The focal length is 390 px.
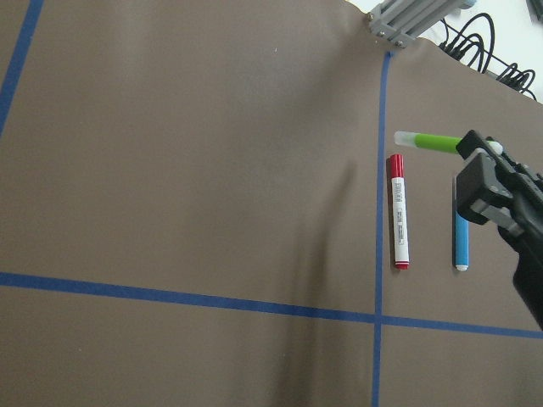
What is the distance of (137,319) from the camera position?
33.6cm

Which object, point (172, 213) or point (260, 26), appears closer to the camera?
point (172, 213)

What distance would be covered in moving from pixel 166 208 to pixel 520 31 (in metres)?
0.968

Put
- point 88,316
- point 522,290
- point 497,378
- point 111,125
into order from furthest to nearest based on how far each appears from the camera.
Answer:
point 497,378, point 111,125, point 88,316, point 522,290

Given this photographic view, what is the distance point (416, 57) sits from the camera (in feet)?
1.862

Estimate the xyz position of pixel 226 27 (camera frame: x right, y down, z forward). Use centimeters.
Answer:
(-4.9, -19.7, 43.7)

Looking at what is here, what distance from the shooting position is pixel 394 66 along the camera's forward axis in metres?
0.544

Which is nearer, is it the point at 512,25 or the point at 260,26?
the point at 260,26

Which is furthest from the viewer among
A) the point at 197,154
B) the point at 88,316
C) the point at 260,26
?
the point at 260,26

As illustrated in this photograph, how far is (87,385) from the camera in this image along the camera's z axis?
0.311 m

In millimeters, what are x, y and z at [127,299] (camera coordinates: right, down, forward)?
(-123, 81, 336)

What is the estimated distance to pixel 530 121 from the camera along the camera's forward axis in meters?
0.674

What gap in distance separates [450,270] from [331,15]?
36.8cm

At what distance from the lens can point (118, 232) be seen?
343mm

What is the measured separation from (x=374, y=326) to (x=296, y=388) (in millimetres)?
117

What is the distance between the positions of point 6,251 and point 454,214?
0.517 metres

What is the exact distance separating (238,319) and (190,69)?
0.256 meters

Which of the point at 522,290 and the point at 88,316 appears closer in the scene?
the point at 522,290

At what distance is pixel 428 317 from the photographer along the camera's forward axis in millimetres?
485

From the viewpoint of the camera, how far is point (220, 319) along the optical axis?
368 millimetres

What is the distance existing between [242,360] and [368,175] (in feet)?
0.862

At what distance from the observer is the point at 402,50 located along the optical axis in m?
0.555

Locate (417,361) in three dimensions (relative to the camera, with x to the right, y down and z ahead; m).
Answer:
(0.172, 0.185, 0.463)
